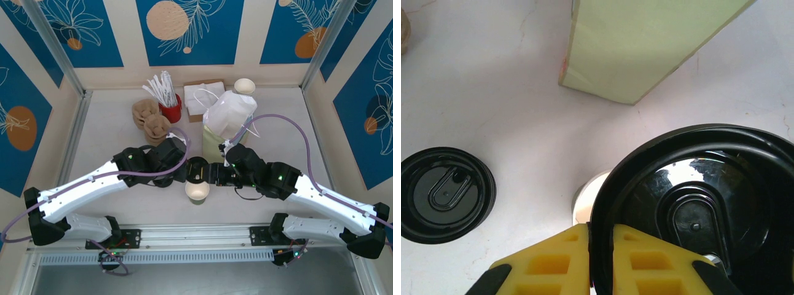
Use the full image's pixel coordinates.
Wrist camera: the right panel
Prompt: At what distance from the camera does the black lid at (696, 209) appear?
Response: 10.4 centimeters.

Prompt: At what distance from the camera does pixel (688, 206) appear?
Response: 10.4 centimeters.

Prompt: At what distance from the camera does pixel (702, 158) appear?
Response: 9.7 centimeters.

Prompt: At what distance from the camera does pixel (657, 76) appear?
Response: 24.9 centimeters.

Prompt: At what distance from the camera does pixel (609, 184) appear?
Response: 8.8 centimeters.

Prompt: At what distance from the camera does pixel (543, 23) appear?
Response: 33.1 centimeters.

